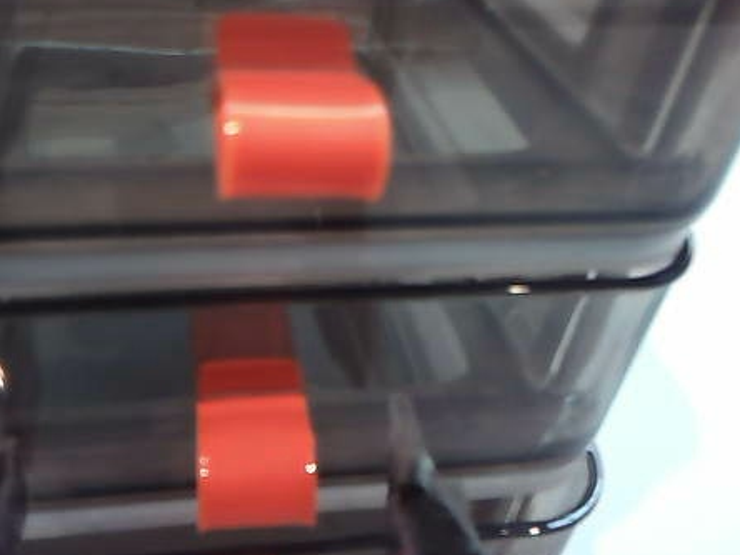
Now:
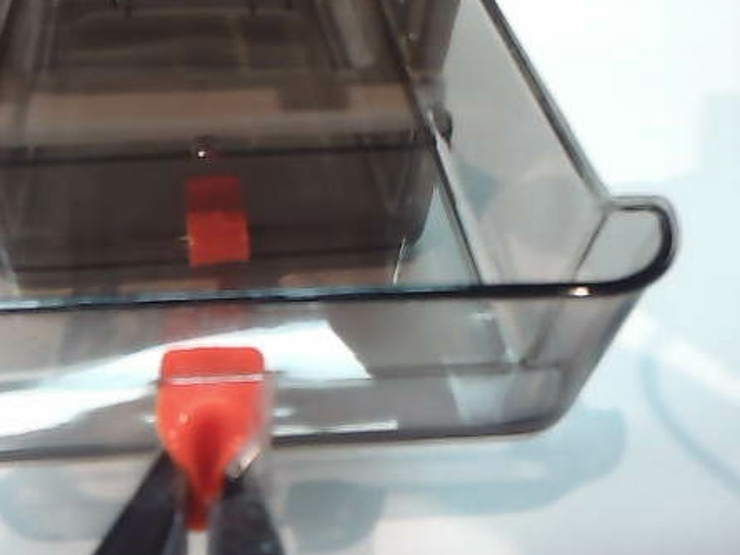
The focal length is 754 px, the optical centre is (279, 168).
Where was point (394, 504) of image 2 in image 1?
out of view
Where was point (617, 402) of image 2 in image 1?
out of view
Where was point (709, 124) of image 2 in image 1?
out of view
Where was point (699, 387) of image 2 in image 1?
out of view
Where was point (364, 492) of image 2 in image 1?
out of view
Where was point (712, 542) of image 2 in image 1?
out of view
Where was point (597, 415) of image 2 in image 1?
out of view
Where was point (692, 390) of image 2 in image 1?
out of view
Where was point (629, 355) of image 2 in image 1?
out of view
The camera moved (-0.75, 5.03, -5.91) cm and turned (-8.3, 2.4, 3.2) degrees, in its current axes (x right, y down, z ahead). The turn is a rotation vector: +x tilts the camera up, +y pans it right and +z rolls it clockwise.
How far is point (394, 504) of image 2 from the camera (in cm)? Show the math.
In image 1: out of view, so can't triangulate
Depth ≈ 17.2 cm
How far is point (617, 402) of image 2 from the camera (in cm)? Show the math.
In image 1: out of view, so can't triangulate
Depth ≈ 19.5 cm
